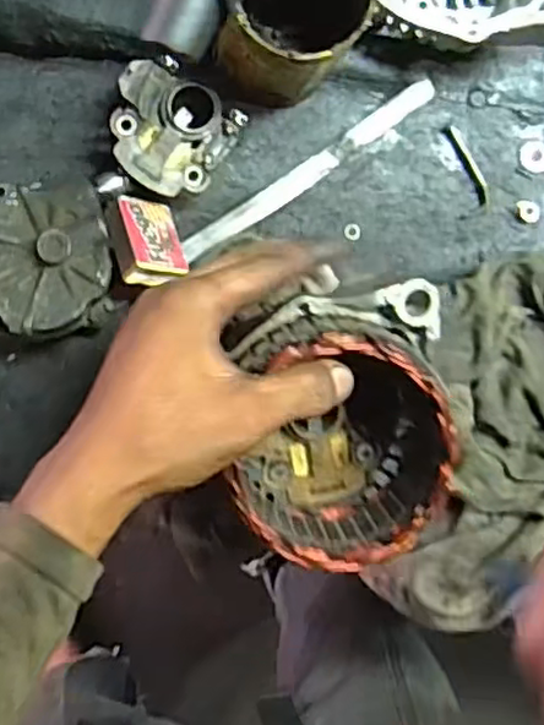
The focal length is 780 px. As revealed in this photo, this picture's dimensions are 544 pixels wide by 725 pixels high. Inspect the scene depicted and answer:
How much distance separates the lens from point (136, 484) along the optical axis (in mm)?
335

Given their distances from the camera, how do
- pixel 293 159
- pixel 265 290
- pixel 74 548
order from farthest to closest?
pixel 293 159 → pixel 265 290 → pixel 74 548

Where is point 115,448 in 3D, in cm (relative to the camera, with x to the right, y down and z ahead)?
(-6.6, 3.4, 33.6)

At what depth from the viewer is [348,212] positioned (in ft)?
1.60

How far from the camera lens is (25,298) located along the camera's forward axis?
16.43 inches

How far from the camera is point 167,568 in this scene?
1.25 metres

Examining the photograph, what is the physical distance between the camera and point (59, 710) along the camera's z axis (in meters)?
0.77

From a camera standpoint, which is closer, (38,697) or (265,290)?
(265,290)

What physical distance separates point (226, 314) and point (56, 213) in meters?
0.13

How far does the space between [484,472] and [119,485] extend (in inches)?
9.05

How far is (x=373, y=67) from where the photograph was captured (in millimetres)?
481

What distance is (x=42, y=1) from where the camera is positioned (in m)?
0.45

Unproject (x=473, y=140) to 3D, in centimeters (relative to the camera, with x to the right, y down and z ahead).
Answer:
(13.0, -14.6, 49.1)

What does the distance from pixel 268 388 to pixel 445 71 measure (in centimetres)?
27.5

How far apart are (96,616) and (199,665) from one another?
17.6 centimetres

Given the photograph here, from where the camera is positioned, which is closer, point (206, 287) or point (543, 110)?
point (206, 287)

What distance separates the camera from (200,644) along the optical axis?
4.048 ft

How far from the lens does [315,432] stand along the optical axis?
0.45m

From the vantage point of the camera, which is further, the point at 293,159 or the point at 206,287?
the point at 293,159

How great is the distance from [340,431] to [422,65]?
0.784ft

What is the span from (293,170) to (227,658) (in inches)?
36.16

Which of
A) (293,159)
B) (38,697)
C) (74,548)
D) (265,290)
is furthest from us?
(38,697)

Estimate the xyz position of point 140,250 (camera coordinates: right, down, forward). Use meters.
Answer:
(-0.075, -0.066, 0.435)
